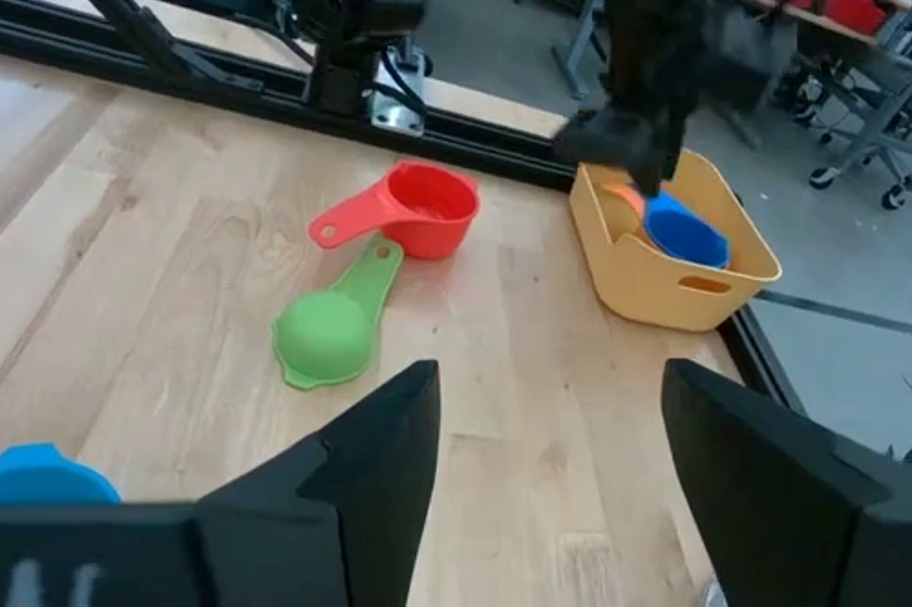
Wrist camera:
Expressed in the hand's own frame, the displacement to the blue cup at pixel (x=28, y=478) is 19.5 cm to the left, 9.8 cm down and 9.4 cm forward.
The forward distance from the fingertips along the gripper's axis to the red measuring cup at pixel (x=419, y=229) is 32.3 cm.
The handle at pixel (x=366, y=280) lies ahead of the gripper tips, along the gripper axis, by 29.1 cm.
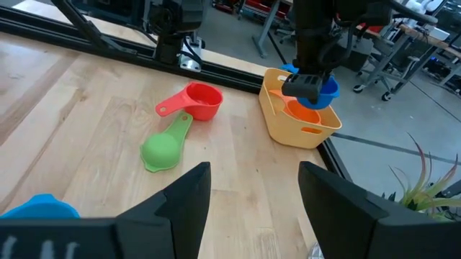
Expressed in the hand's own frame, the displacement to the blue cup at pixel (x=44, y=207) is 19.7 cm to the left, 9.6 cm down and 9.2 cm forward.
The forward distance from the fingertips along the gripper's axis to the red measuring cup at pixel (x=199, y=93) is 37.4 cm.
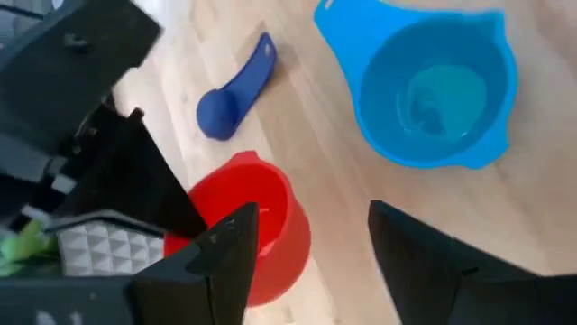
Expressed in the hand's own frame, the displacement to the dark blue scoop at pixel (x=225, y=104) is 7.3 cm to the left, 1.5 cm up and 18.8 cm forward.
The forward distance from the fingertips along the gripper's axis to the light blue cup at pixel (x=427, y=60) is 6.9 cm.
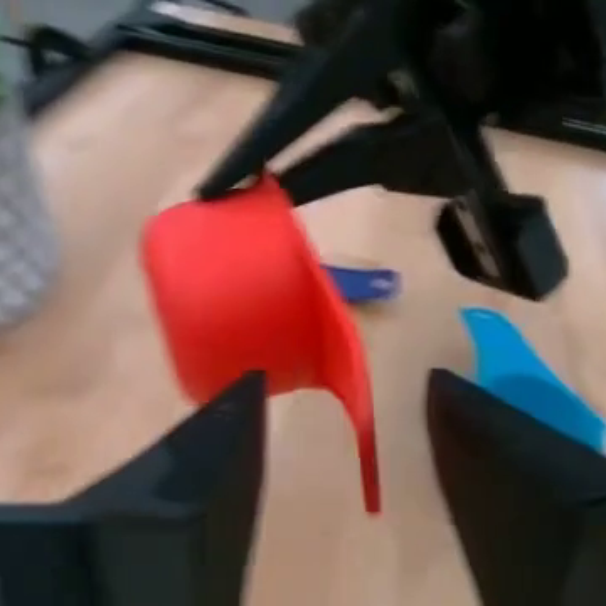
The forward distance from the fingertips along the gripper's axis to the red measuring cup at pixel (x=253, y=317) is 4.9 cm.
